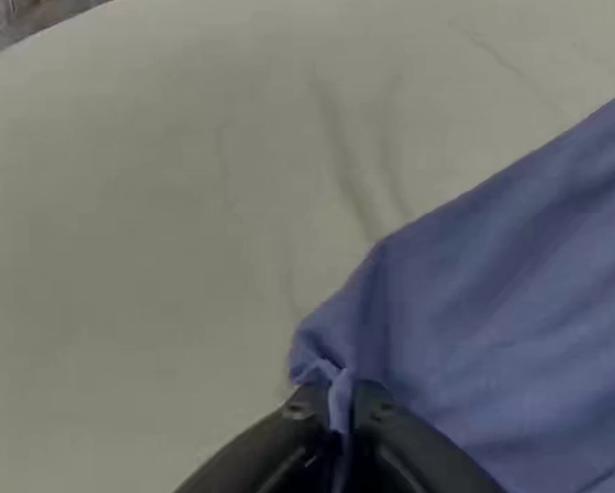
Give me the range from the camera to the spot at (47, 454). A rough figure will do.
around 5 inches
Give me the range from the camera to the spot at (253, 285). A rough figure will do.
around 6 inches
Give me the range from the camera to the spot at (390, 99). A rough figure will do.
around 9 inches
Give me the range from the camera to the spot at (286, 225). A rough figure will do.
around 7 inches
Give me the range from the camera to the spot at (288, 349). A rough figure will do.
around 5 inches
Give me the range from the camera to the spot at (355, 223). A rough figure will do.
around 7 inches
